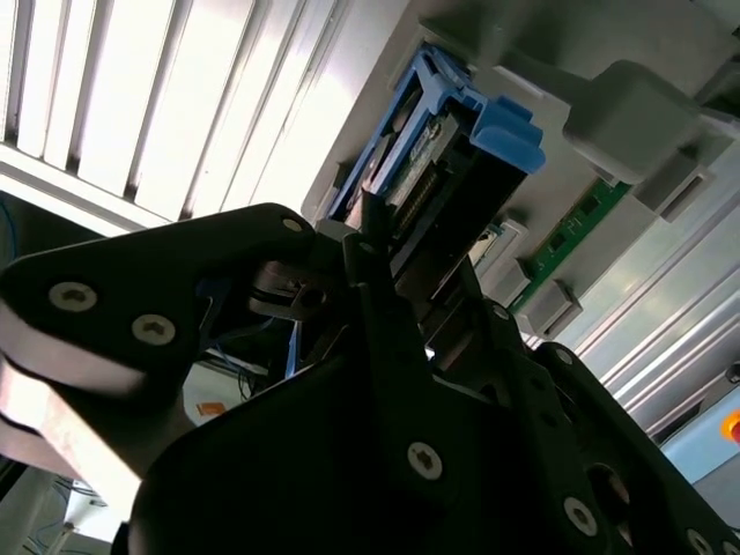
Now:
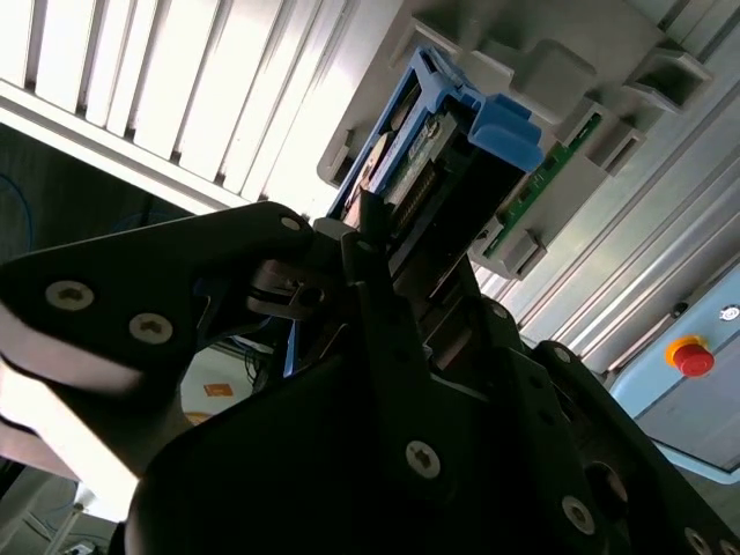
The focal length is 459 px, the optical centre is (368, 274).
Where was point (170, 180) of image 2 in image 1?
[124, 220]
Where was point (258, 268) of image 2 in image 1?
on the gripper
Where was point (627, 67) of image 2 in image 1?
[693, 85]
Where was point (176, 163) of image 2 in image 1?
[131, 200]
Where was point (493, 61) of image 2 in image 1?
[521, 80]
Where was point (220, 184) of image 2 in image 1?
hidden
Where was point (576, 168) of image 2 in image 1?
[623, 210]
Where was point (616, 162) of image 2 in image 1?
[675, 205]
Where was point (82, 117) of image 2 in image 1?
[16, 144]
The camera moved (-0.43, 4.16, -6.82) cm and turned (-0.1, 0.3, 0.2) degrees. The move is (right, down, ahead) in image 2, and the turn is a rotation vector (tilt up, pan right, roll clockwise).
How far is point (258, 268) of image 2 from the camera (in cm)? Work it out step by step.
Same point in image 1: it moves with the camera, so can't triangulate
Depth ≈ 10.4 cm
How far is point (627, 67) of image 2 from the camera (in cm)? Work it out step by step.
Same point in image 1: (693, 85)
Lens distortion: small
Corrected for the turn = (693, 85) rotated by (0.1, -0.3, -0.2) degrees = (689, 84)
Shift in x = 689 - 627 = 62 px
Pixels from centre = 689 - 368 = 321 px
Depth = (focal length * move right - pixels from centre * move ahead) / shift = (459 * (-0.43) - 321 * (-6.82)) / 62 = (-197.37 - (-2189.22)) / 62 = 1991.85 / 62 = 32.1 cm
